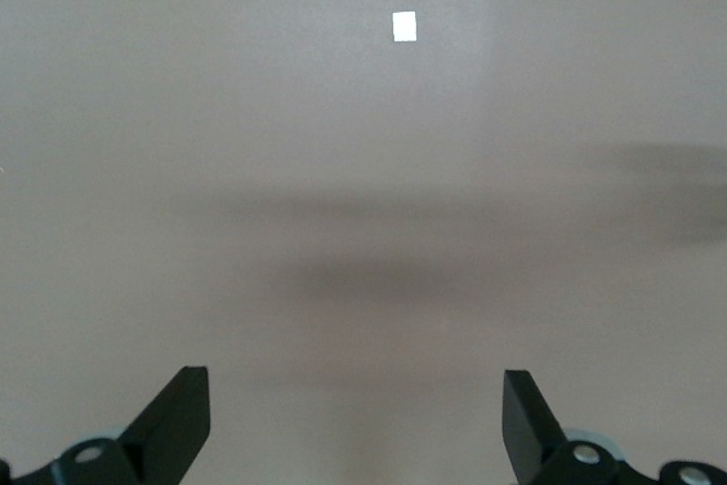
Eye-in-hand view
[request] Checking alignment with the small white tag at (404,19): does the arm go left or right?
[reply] right
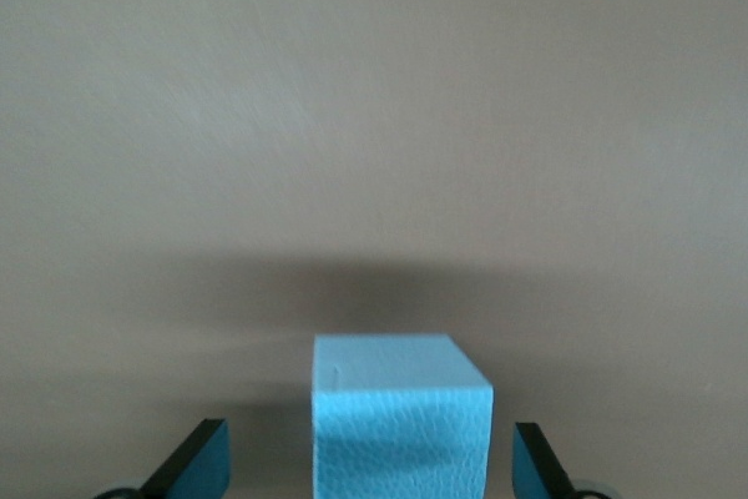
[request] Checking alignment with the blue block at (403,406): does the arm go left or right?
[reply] right
